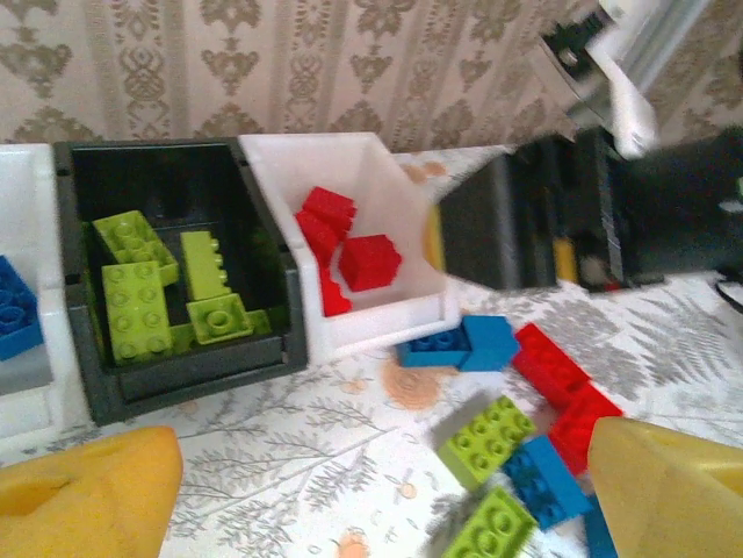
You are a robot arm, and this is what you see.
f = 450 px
Please say which is farther from the gripper's fingertips: the blue brick located at (493,343) or the green brick located at (485,442). blue brick
Determine whether the blue lego located at (550,493) lies to the right or left of the gripper in image coordinates. right
Does the blue lego located at (550,493) need to move down or up in the image so that it reaches the blue brick located at (493,343)? up
